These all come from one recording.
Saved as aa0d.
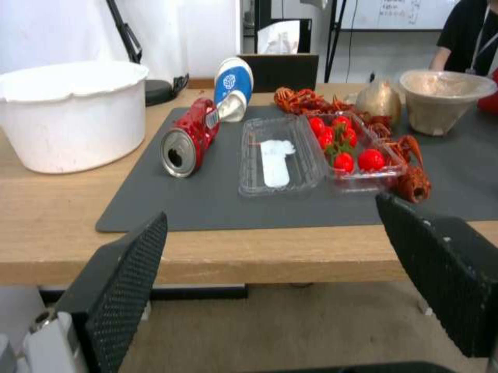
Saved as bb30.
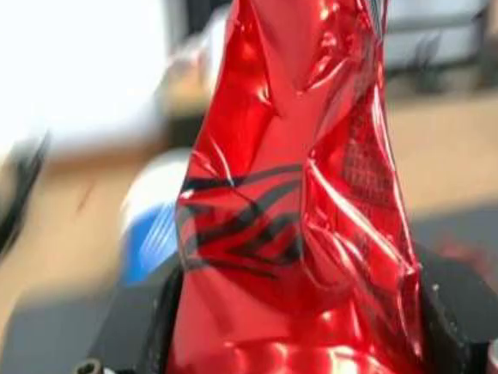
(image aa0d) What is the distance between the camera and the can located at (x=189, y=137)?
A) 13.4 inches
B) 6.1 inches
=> A)
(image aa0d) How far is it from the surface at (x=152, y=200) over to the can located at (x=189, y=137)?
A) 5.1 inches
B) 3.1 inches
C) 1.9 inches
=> B)
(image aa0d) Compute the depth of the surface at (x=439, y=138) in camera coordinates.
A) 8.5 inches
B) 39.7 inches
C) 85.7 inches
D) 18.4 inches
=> D)
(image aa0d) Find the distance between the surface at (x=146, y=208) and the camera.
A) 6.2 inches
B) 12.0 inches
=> B)
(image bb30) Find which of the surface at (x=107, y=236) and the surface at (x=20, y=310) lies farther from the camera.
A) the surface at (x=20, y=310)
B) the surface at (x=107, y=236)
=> B)
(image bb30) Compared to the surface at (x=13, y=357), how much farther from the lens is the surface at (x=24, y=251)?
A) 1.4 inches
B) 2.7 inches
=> B)
